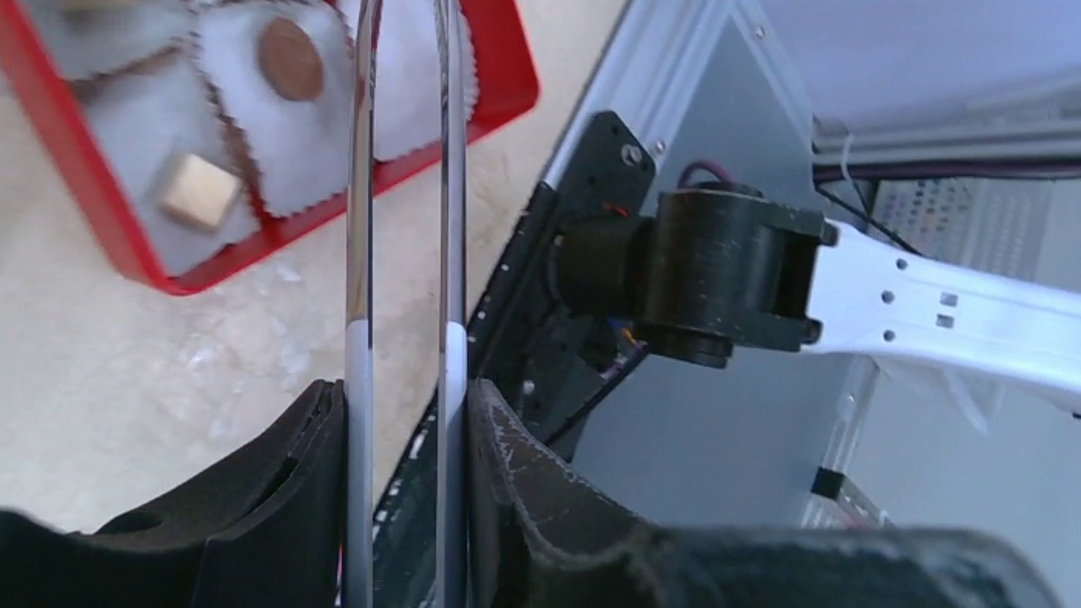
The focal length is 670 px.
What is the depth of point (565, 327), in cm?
41.8
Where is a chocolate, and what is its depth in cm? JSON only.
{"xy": [289, 59], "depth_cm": 29.0}
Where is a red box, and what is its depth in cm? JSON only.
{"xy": [508, 75], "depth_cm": 33.2}
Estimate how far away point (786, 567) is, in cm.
3.2
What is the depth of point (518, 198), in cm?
40.7
